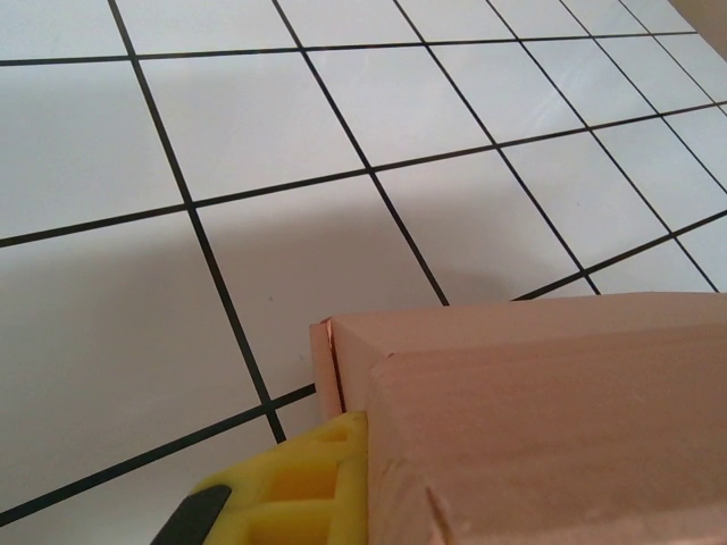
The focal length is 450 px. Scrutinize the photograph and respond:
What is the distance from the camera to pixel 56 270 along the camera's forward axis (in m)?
0.178

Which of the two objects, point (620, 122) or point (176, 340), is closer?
point (176, 340)

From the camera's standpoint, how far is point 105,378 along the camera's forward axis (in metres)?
0.165

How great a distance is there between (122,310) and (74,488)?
0.212 ft

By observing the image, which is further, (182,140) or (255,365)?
(182,140)

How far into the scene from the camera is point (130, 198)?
0.202 m

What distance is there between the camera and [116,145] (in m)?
0.212

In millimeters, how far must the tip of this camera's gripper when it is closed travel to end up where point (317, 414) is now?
93

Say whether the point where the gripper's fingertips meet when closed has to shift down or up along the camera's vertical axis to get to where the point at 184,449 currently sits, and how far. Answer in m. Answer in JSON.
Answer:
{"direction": "down", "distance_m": 0.029}

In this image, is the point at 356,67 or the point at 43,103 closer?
the point at 43,103

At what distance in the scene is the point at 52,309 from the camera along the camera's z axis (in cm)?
17.1

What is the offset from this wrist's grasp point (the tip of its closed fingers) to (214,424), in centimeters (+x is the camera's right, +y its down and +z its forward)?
(-5.7, 2.2, 7.6)

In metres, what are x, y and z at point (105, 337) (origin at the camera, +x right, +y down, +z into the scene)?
(-0.099, 0.024, 0.172)

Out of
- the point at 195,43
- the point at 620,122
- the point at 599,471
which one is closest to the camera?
the point at 599,471

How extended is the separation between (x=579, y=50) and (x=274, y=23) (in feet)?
0.915

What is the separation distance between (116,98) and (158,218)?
0.247 ft

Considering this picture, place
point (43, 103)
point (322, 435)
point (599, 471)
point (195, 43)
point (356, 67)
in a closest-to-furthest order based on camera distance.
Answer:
point (599, 471) → point (322, 435) → point (43, 103) → point (195, 43) → point (356, 67)

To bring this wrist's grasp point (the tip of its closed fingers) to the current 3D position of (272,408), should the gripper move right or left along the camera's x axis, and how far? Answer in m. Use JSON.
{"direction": "left", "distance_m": 0.037}

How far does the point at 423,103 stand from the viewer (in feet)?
0.972

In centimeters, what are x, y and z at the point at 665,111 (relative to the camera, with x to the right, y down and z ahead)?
(26.9, -14.5, 39.5)

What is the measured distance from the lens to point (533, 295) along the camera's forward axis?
247 millimetres

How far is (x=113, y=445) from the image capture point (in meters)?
0.156

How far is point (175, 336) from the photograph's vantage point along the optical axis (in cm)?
18.0

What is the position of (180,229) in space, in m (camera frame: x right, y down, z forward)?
(-0.082, -0.020, 0.202)

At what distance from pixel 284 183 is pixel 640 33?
1.459 ft

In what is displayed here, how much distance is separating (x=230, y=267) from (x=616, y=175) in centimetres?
28.3
